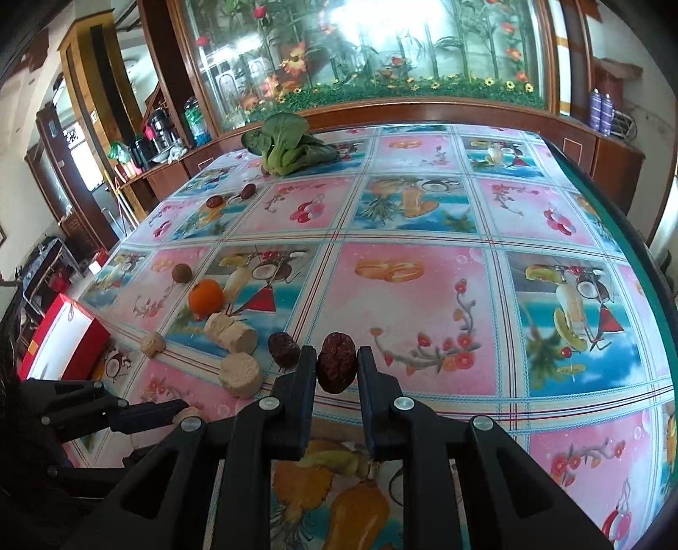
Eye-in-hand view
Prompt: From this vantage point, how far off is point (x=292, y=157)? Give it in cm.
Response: 37.2 centimetres.

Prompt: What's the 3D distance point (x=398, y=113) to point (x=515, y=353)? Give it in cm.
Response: 115.5 centimetres.

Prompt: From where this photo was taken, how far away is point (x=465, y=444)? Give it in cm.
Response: 6.1 centimetres.

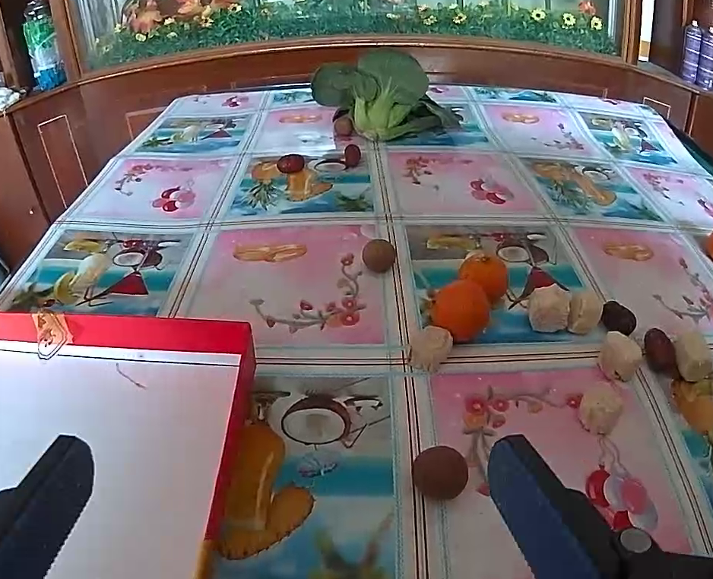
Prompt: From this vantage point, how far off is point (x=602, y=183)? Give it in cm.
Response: 44.1 centimetres.

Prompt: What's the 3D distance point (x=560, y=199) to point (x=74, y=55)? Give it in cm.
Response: 143.3 centimetres.

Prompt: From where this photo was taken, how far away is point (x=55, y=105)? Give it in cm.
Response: 115.1 centimetres.

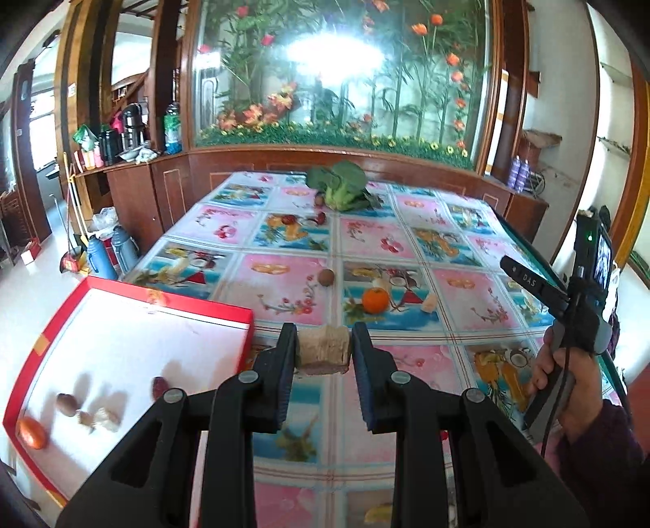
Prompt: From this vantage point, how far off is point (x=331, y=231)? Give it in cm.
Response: 44.5 centimetres.

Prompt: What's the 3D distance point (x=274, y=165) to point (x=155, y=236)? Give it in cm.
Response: 90.3 centimetres.

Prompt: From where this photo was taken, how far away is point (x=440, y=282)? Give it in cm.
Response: 34.8 centimetres.

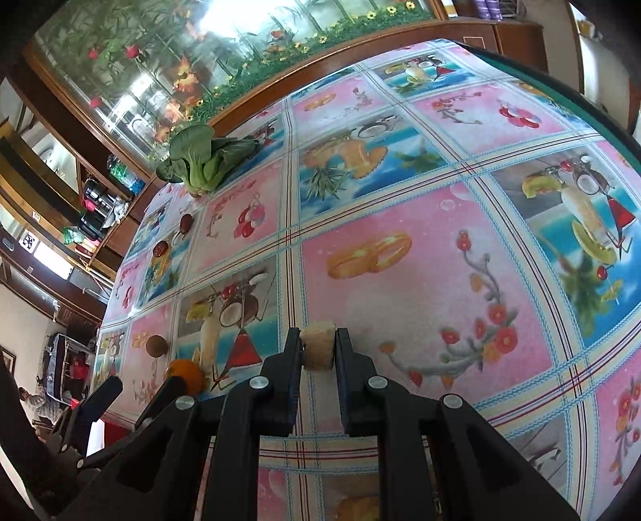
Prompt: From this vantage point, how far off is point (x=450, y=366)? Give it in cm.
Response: 9.6 centimetres.

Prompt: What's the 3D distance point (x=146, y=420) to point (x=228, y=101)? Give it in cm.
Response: 126.0 centimetres.

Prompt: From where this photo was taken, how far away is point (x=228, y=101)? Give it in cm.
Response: 92.3 centimetres.

